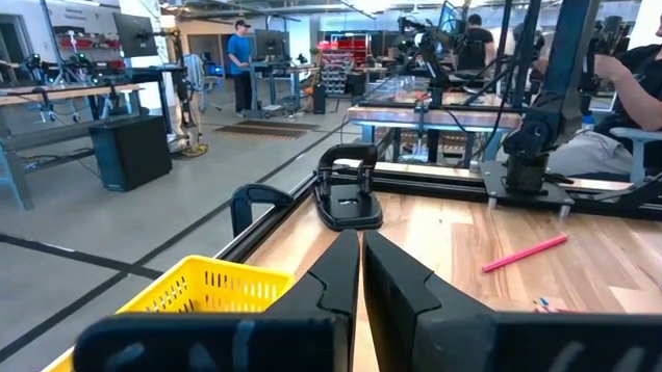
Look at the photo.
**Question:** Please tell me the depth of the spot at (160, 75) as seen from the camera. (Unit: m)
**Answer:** It's roughly 3.73 metres from the lens.

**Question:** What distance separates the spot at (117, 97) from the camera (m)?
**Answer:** Roughly 3.45 metres.

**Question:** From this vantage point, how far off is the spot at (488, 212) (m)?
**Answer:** Estimated at 0.54 metres.

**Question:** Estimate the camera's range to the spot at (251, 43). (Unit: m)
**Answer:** I'd estimate 4.94 metres.

